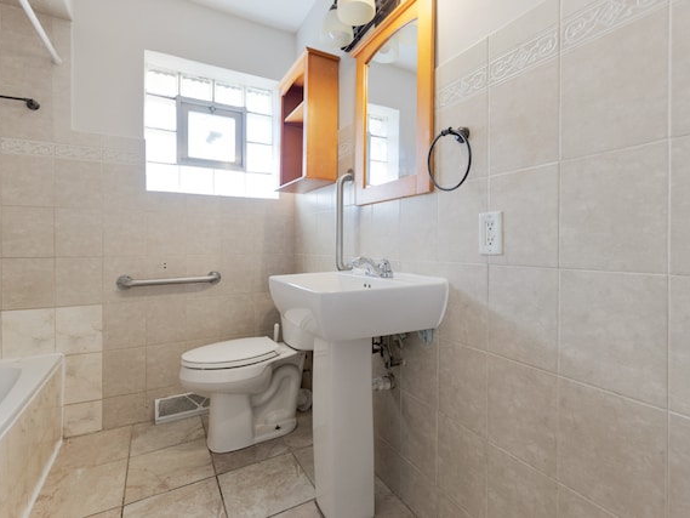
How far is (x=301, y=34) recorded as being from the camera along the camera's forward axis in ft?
7.13

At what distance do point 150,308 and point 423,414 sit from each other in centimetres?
153

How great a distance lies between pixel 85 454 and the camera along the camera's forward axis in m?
1.61

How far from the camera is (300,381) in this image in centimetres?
192

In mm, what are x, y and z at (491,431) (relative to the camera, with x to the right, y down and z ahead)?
(415, 488, 983)

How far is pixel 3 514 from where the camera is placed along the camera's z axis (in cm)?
103

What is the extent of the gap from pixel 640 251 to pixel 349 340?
0.74 meters

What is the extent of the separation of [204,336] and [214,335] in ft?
0.18

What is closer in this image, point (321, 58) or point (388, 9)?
point (388, 9)

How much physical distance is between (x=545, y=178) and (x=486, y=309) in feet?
1.25

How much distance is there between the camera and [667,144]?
25.4 inches

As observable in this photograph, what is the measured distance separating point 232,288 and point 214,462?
3.05ft

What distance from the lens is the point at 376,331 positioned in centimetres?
104

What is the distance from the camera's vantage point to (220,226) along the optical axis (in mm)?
2073

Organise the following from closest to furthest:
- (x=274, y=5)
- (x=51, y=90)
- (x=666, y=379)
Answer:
(x=666, y=379) < (x=51, y=90) < (x=274, y=5)

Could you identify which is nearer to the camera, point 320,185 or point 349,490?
point 349,490

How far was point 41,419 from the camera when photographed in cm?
142

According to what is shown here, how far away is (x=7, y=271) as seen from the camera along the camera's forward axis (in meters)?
1.61

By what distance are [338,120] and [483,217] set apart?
3.49 feet

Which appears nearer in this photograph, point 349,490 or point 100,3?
point 349,490

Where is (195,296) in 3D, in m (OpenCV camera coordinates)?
(-0.87, 0.22, 2.02)

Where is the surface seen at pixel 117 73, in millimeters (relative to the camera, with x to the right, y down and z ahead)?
(-1188, -966, 1792)

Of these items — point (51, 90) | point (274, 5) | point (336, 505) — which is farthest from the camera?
point (274, 5)
